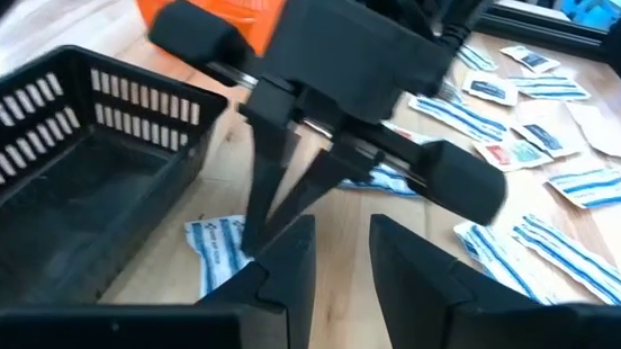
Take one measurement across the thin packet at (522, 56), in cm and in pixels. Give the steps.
True span ≈ 6.5 cm
Edge pixels: (503, 48), (551, 69)
Apparent span = √((551 − 503)² + (69 − 48)²) = 52 px
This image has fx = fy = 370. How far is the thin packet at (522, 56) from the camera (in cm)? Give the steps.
Depth = focal length × true span / apparent span = 370 × 6.5 / 52 = 46.2 cm
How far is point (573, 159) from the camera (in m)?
0.33
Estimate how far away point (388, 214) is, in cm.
24.8
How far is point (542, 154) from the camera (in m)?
0.32
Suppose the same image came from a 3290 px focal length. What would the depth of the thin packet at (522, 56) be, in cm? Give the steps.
Depth = focal length × true span / apparent span = 3290 × 6.5 / 52 = 411.2 cm
